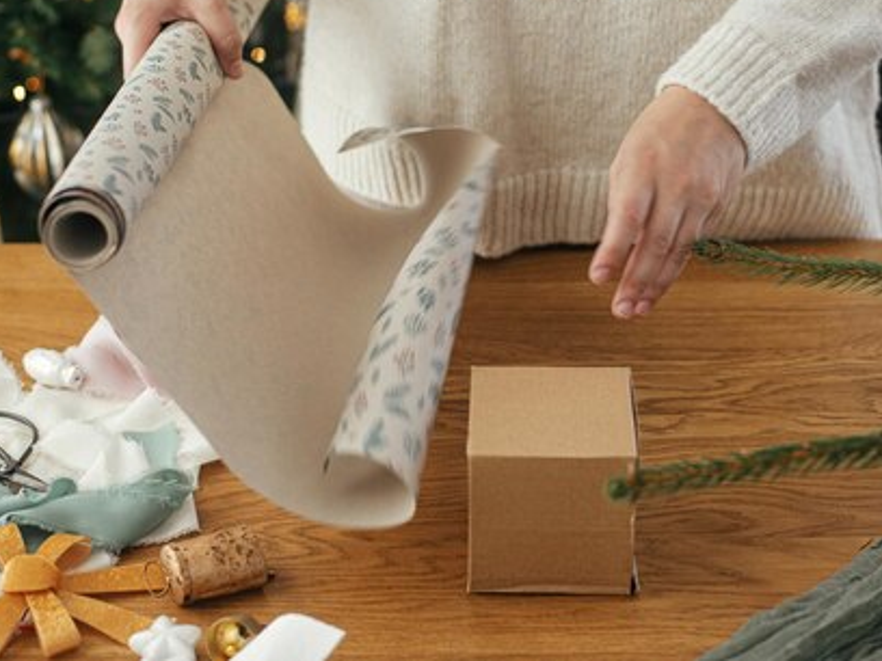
how about the ribbed sweater cuff located at [738, 85], is it farther than 2 m from the camera
a: No
b: Yes
a
Of the spot at pixel [567, 201] and the cardboard gift box, which one is farther from the camera?
a: the cardboard gift box
b: the spot at pixel [567, 201]
b
Next, the distance between the ribbed sweater cuff located at [738, 85] and the cardboard gift box located at [550, 480].
a: 0.50 m
b: 0.79 m
c: 0.32 m
d: 0.20 m
c
Give me the depth of the white fabric cloth located at [55, 417].
a: 4.94 m
b: 2.16 m
c: 3.26 m
d: 1.42 m
d
Distance of the spot at pixel [148, 424] from camera < 3.5 m?
a: Yes
b: No
a
Let me know the depth of the roll of wrapping paper located at [275, 266].
a: 1.38 m
b: 2.54 m
c: 4.69 m
a
